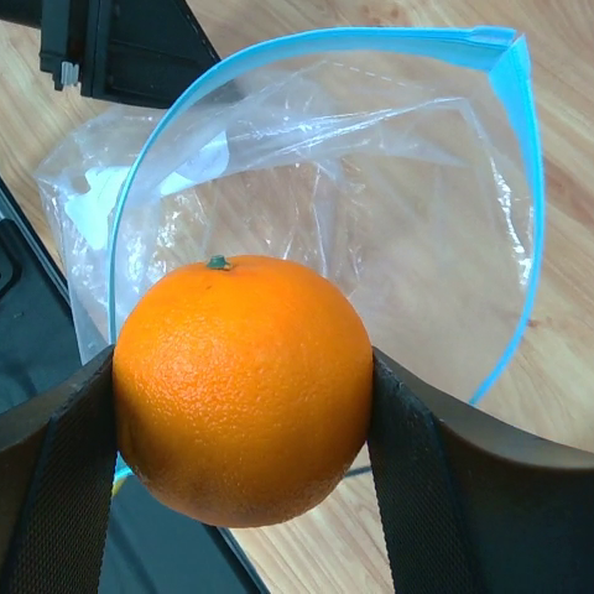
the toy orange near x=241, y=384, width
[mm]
I'd estimate 64 millimetres.

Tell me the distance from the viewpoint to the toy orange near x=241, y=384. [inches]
About 4.1 inches.

